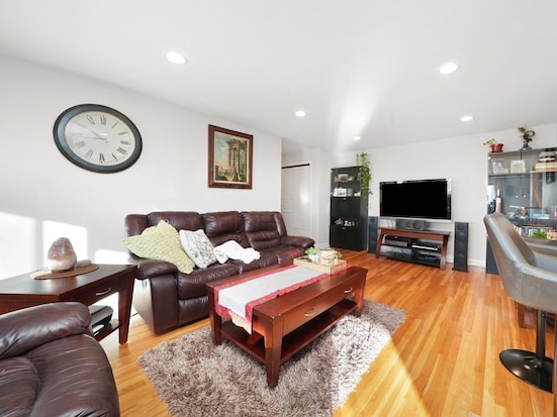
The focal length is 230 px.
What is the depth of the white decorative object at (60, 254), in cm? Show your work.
Endpoints: (61, 236), (61, 272)
Real span ≈ 23.2 cm
Apparent span = 272 - 236 = 36 px
Distance = focal length × real span / apparent span = 230 × 23.2 / 36 = 148.2 cm
